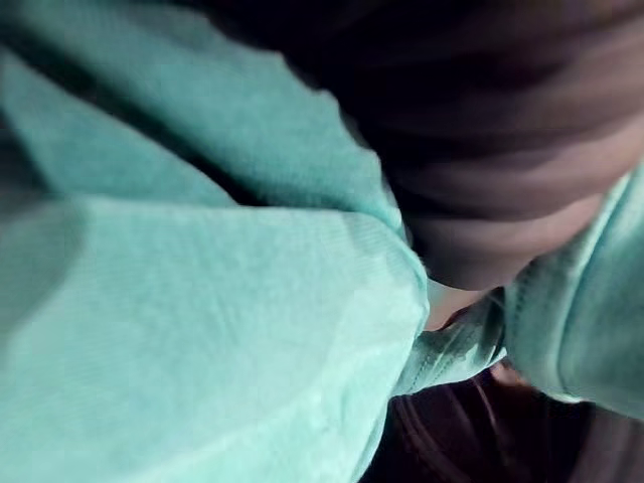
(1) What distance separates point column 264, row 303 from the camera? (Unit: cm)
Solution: It's 6.8 centimeters away.
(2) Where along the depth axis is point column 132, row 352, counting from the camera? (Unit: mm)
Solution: Estimated at 52 millimeters.
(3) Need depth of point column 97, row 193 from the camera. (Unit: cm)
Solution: 4.9 centimeters or so.
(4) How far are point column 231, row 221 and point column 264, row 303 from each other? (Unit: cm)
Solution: approx 1.9 centimeters
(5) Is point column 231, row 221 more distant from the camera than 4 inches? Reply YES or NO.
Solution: NO
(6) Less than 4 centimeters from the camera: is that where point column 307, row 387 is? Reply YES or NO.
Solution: NO
